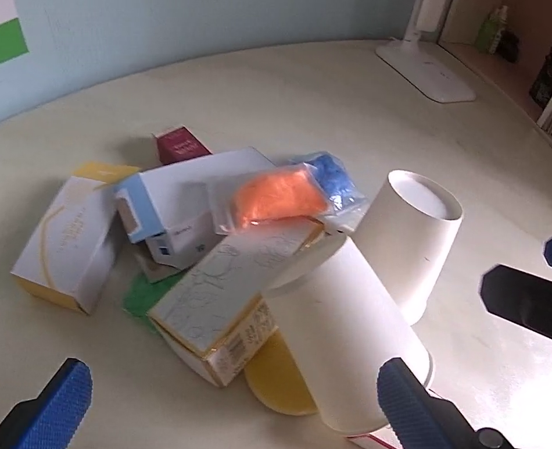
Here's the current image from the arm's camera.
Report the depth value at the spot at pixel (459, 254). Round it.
Approx. 30 centimeters
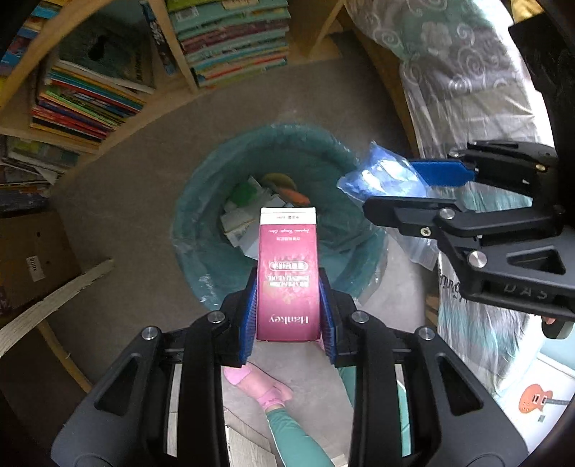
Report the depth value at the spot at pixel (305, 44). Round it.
Approx. 41 centimeters
